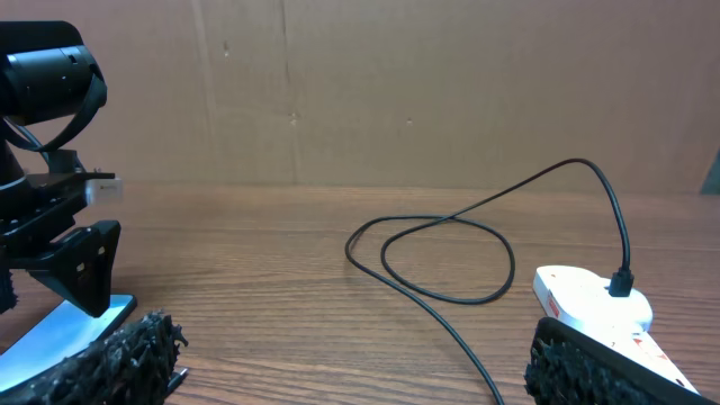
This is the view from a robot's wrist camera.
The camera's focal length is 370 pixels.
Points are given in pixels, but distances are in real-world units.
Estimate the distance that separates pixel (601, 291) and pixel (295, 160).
47.5 cm

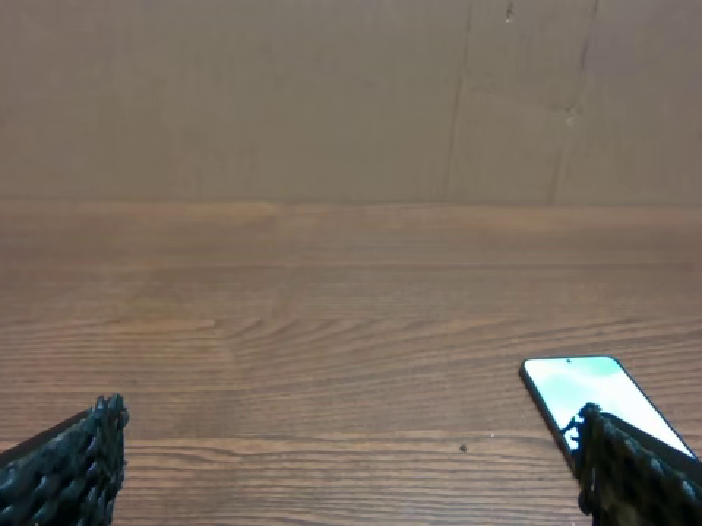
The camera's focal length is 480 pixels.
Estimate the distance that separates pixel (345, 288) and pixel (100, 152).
36.2 cm

